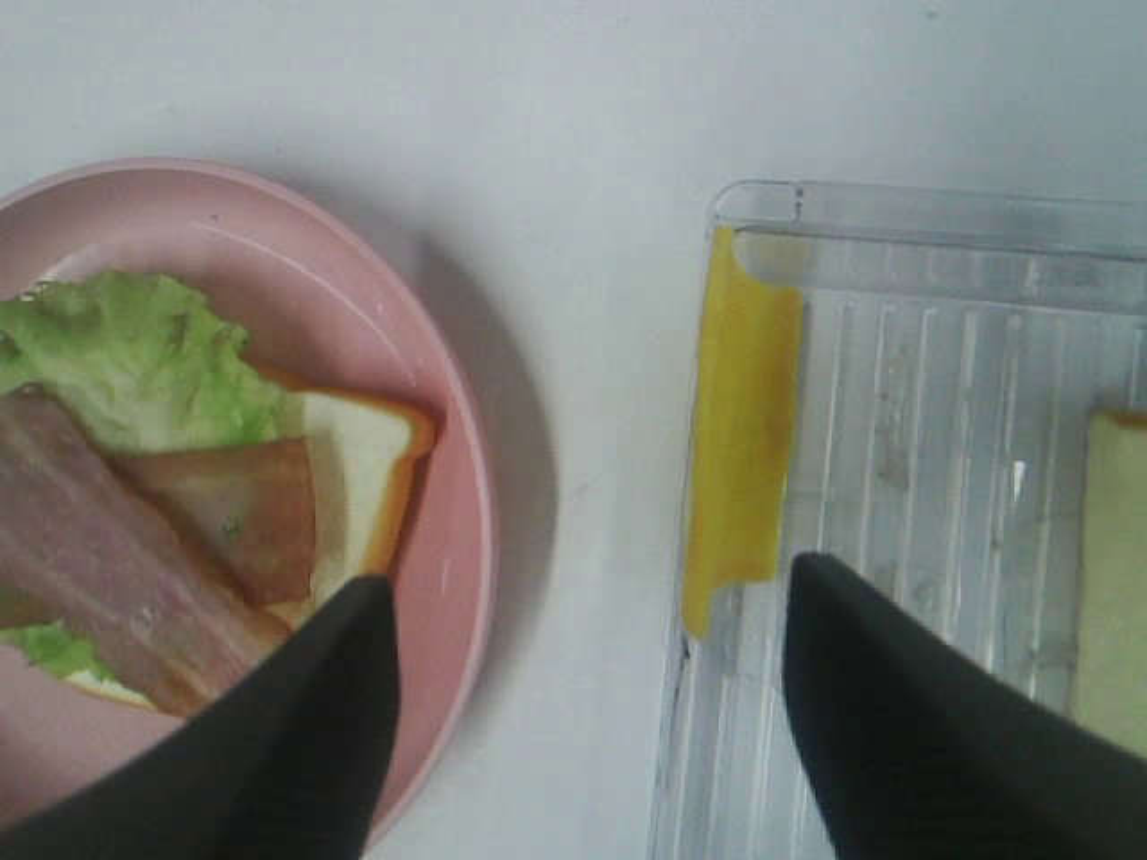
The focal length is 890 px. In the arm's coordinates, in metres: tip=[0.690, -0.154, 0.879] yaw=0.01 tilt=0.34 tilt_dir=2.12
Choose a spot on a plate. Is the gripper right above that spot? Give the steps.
Plate: pixel (328, 312)
Where the gripper would land: (649, 472)
Error right in the picture: about -0.095 m
Error up in the picture: about 0.046 m
Picture right, in the arm's axes = (cos(yaw), sin(yaw)) = (cos(0.01), sin(0.01)) = (1.000, 0.010)
Picture up, in the arm's axes = (-sin(yaw), cos(yaw)) = (-0.010, 1.000)
Move = error right * picture right + error up * picture up = -0.095 * (1.000, 0.010) + 0.046 * (-0.010, 1.000) = (-0.095, 0.045) m
Goal = tip + move = (0.690, -0.154) + (-0.095, 0.045) = (0.595, -0.109) m
Length of the move = sqrt((-0.095)^2 + 0.045^2) = 0.105 m
Lined up (within 0.02 m)? 0.105 >= 0.02, so no
